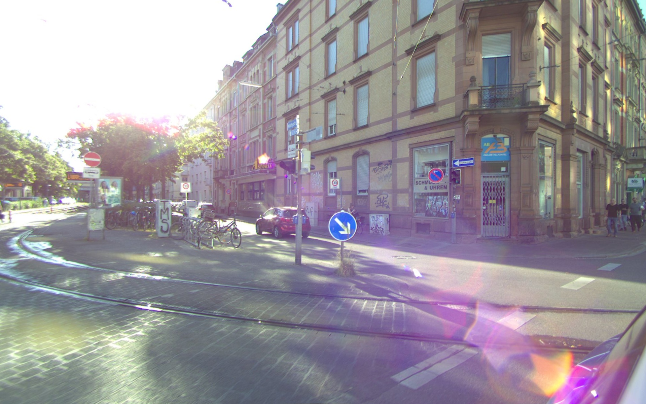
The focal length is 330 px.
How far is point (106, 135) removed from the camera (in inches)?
1043

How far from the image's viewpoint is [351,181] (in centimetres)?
1960

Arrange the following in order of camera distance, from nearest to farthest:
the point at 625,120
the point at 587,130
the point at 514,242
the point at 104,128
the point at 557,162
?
1. the point at 514,242
2. the point at 557,162
3. the point at 587,130
4. the point at 625,120
5. the point at 104,128

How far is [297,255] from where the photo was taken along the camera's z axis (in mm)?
10204

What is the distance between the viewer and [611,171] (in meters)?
20.3

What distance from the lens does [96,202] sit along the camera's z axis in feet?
66.7

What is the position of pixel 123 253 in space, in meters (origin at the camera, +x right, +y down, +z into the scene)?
(-5.82, 1.58, 9.98)

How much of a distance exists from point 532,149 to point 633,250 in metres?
4.36

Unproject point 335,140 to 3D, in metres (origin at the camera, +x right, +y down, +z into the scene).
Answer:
(1.05, -3.50, 21.03)

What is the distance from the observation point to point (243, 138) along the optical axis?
35.9 meters

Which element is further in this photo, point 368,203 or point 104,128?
point 104,128

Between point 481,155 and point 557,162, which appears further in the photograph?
point 557,162

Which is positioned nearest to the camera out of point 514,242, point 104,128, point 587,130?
point 514,242

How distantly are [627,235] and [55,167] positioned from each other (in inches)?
3899

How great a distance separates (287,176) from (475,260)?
1950 cm

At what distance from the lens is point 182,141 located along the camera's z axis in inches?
1104

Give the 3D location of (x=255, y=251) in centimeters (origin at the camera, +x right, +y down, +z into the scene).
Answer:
(-205, 169, 1086)

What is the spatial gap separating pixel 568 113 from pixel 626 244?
5998 millimetres

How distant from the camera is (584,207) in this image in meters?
16.4

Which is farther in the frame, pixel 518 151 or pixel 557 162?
pixel 557 162

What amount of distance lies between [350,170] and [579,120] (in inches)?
428

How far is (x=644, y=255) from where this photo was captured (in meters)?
9.69

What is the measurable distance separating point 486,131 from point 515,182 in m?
2.20
